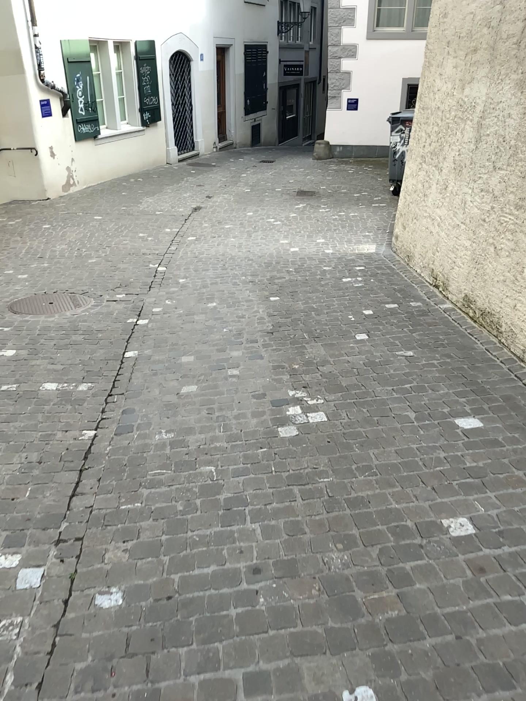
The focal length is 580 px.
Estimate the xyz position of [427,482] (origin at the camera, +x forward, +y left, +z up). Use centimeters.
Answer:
(248, -71, -59)

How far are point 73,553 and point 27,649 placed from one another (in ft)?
1.40

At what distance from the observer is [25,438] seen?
9.82ft

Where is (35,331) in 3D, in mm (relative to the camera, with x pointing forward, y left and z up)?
(4570, 1777, 90)

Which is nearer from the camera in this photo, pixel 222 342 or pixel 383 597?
pixel 383 597

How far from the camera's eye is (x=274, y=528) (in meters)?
2.25

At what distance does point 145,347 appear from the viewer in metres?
4.24

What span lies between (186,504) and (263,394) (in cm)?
108

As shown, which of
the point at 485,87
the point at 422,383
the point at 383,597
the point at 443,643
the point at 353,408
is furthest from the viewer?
the point at 485,87

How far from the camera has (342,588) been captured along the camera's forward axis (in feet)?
6.32

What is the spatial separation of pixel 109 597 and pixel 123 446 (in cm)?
104

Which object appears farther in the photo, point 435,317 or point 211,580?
point 435,317

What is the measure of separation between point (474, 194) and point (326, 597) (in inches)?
132

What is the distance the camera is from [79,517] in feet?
7.77

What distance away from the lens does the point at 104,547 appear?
2.18m

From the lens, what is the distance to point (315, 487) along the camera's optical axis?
2.49 m

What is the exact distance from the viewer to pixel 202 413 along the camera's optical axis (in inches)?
127

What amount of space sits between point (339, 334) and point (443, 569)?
2.42 m

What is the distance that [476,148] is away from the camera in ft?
13.9

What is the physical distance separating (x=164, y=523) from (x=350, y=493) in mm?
775

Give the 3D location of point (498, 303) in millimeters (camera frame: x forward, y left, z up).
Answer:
(3848, -1565, 257)

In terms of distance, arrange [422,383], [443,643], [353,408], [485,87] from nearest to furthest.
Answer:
[443,643] → [353,408] → [422,383] → [485,87]

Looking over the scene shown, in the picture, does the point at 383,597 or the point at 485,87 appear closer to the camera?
the point at 383,597
